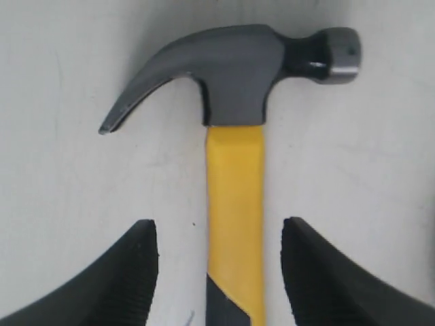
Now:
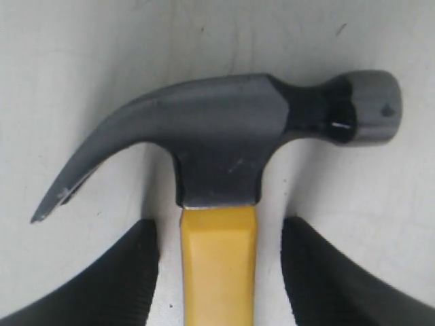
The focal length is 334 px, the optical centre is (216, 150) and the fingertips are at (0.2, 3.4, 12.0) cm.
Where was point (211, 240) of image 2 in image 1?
[231, 152]
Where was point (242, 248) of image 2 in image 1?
[254, 157]
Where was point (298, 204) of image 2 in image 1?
[292, 137]
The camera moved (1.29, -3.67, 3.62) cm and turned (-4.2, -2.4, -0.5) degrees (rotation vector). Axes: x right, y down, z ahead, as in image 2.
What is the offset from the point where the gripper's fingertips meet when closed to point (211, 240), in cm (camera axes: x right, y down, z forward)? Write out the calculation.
Same point in image 1: (231, 152)
Lens distortion: small
With the camera's turn undone = (231, 152) rotated by (4.2, 2.4, 0.5) degrees = (245, 128)
Disparity in y = 128 - 240 = -112 px
Pixels from centre = 128 - 150 = -22 px
Depth = (focal length * move down - pixels from centre * move ahead) / disparity = (334 * (-3.67) - (-22) * 3.62) / (-112) = (-1225.78 - (-79.64)) / (-112) = -1146.14 / (-112) = 10.2 cm
Right of the camera = (x - centre x) * depth / focal length = (211 - 216) * 10.2 / 334 = -0.2 cm
Down from the camera = (y - centre y) * depth / focal length = (240 - 150) * 10.2 / 334 = 2.7 cm
Offset = (right, down, depth) - fingertips = (-0.2, 2.7, 10.2) - (0.2, 3.4, 12.0) = (-0.4, -0.7, -1.8) cm
Is that point where the fingertips would close? maybe
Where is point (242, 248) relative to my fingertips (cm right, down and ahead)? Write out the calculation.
Same point in image 1: (254, 157)
Lens distortion: small
With the camera's turn undone = (254, 157) rotated by (4.2, 2.4, 0.5) degrees = (268, 133)
Disparity in y = 133 - 248 = -115 px
Pixels from centre = 133 - 150 = -17 px
Depth = (focal length * move down - pixels from centre * move ahead) / disparity = (334 * (-3.67) - (-17) * 3.62) / (-115) = (-1225.78 - (-61.54)) / (-115) = -1164.24 / (-115) = 10.1 cm
Right of the camera = (x - centre x) * depth / focal length = (242 - 216) * 10.1 / 334 = 0.8 cm
Down from the camera = (y - centre y) * depth / focal length = (248 - 150) * 10.1 / 334 = 3.0 cm
Offset = (right, down, depth) - fingertips = (0.8, 3.0, 10.1) - (0.2, 3.4, 12.0) = (0.6, -0.4, -1.9) cm
Is that point where the fingertips would close? maybe
